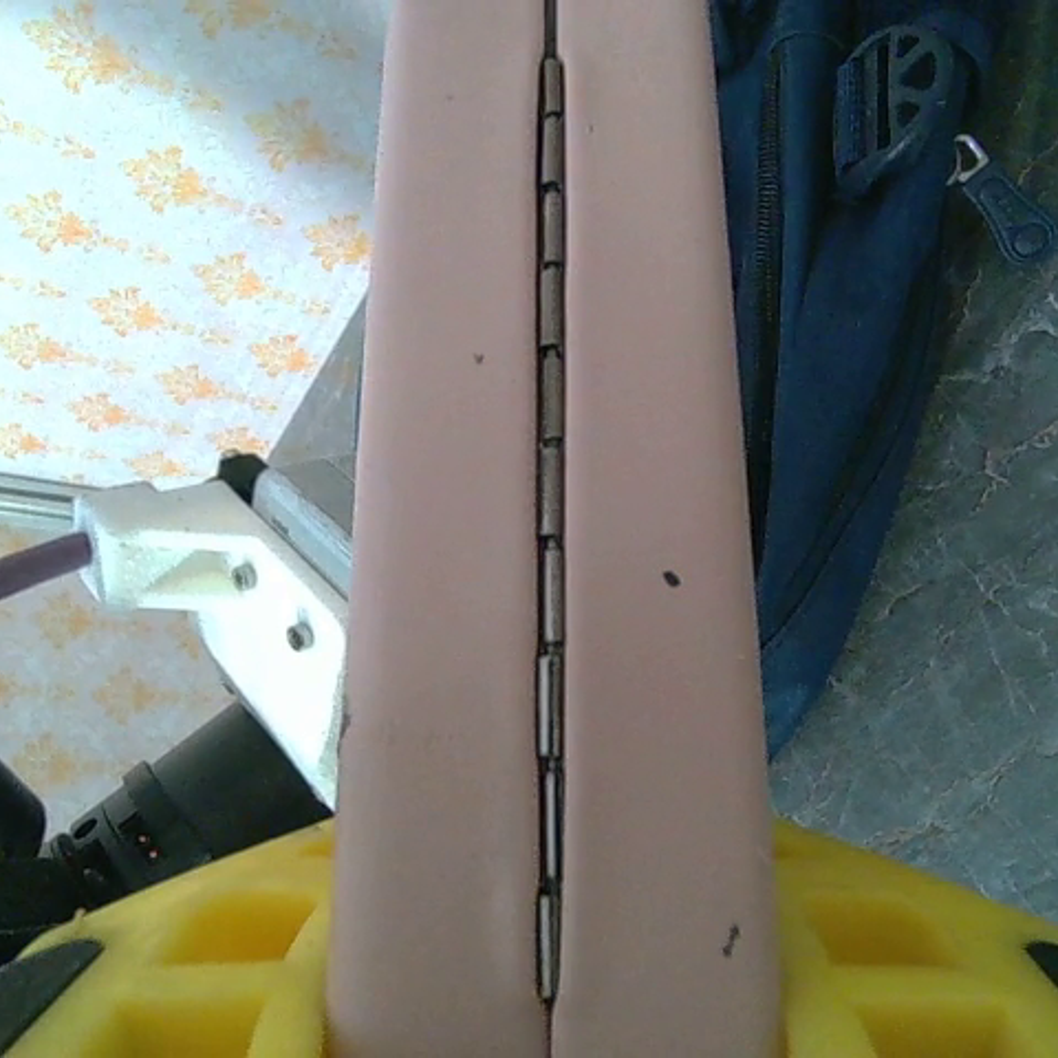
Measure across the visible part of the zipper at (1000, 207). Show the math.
Real size ≈ 3.6 cm
Opposite edges: (956, 161), (1048, 256)
Size in the image = √((1048 − 956)² + (256 − 161)²) = 132 px
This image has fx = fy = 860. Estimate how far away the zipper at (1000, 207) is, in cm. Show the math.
Distance from the camera = focal length × real size / size in the image = 860 × 3.6 / 132 = 23.5 cm
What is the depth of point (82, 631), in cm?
84.5
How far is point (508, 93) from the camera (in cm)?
7.8
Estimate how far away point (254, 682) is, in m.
0.19
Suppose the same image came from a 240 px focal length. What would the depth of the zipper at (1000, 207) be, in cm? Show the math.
Distance from the camera = focal length × real size / size in the image = 240 × 3.6 / 132 = 6.5 cm
